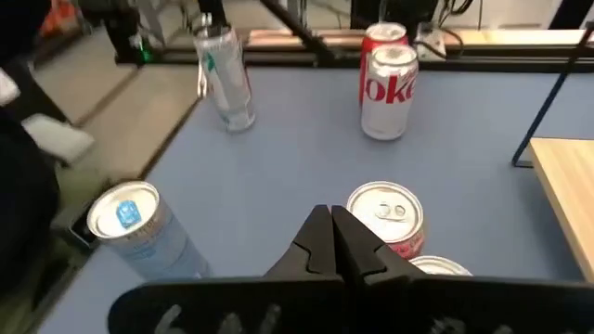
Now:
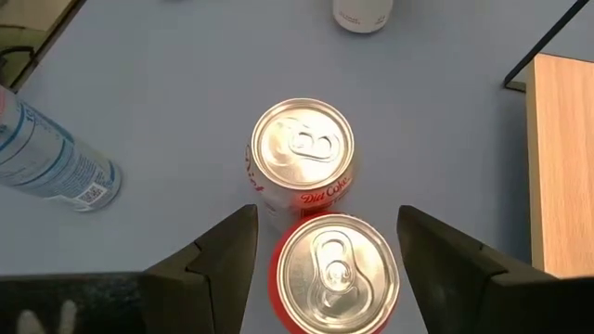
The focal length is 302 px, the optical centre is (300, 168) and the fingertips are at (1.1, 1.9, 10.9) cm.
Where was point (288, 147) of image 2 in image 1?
[374, 214]
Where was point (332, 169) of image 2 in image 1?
[410, 227]
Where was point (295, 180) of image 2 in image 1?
[386, 236]
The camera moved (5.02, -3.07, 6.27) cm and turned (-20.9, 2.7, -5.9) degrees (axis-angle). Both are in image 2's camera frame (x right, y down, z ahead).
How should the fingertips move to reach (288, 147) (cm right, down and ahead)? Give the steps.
In image 1: (374, 214)
Lens distortion: small
With the camera's turn undone = (374, 214) rotated by (20.9, -2.7, 5.9) degrees = (360, 109)
Disparity in x = 360 - 288 = 72 px
Pixels from centre = 360 - 300 = 60 px
Depth = (focal length * move right - pixels from centre * move ahead) / disparity = (302 * 5.02 - 60 * 6.27) / 72 = (1516.04 - 376.2) / 72 = 1139.84 / 72 = 15.8 cm
Right of the camera = (x - centre x) * depth / focal length = (288 - 300) * 15.8 / 302 = -0.6 cm
Down from the camera = (y - centre y) * depth / focal length = (147 - 168) * 15.8 / 302 = -1.1 cm
Offset = (right, down, depth) - fingertips = (-0.6, -1.1, 15.8) - (1.1, 1.9, 10.9) = (-1.7, -3.0, 4.9) cm
Between the fingers? no
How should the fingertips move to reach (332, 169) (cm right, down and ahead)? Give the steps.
In image 1: (410, 227)
Lens distortion: small
With the camera's turn undone = (410, 227) rotated by (20.9, -2.7, 5.9) degrees = (392, 126)
Disparity in x = 392 - 332 = 60 px
Pixels from centre = 392 - 300 = 92 px
Depth = (focal length * move right - pixels from centre * move ahead) / disparity = (302 * 5.02 - 92 * 6.27) / 60 = (1516.04 - 576.84) / 60 = 939.2 / 60 = 15.7 cm
Right of the camera = (x - centre x) * depth / focal length = (332 - 300) * 15.7 / 302 = 1.7 cm
Down from the camera = (y - centre y) * depth / focal length = (169 - 168) * 15.7 / 302 = 0.1 cm
Offset = (right, down, depth) - fingertips = (1.7, 0.1, 15.7) - (1.1, 1.9, 10.9) = (0.6, -1.8, 4.8) cm
Between the fingers? no
